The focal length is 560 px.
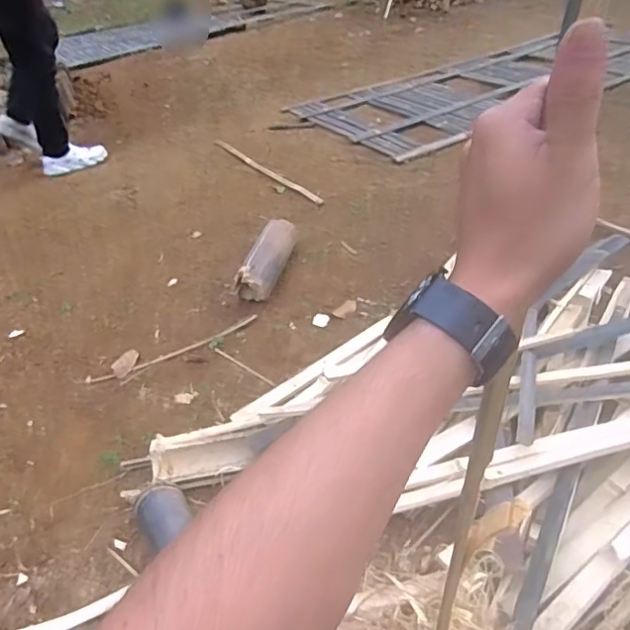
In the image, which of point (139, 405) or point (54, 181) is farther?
point (54, 181)

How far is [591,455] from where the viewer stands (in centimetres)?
98.6

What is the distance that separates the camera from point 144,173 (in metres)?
2.35

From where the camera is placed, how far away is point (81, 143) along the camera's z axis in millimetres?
2516

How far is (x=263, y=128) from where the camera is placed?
2633 millimetres

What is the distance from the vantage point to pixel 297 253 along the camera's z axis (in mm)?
1737

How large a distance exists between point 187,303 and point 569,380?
3.212 feet

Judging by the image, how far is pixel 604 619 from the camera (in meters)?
0.83

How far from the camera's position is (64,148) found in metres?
2.37

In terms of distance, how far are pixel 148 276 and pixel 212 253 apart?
21.8cm

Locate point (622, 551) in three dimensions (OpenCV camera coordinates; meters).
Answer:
(0.472, 0.364, 0.884)

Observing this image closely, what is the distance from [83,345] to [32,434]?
0.31m

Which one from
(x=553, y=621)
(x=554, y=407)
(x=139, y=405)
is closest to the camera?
(x=553, y=621)

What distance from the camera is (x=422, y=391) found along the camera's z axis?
25.1 cm

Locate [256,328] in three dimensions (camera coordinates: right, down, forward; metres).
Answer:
(-0.157, 0.035, 1.478)

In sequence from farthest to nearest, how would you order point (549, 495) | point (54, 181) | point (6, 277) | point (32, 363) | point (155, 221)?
point (54, 181)
point (155, 221)
point (6, 277)
point (32, 363)
point (549, 495)

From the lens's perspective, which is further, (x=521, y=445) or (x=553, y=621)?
(x=521, y=445)

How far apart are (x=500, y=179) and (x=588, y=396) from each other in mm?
999

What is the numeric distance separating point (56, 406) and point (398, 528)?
81.4 centimetres

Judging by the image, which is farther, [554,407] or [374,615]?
[554,407]

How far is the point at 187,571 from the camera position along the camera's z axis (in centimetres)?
21.0

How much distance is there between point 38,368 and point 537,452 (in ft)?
3.78

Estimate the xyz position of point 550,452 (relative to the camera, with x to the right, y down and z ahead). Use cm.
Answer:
(39.5, 23.2, 96.6)
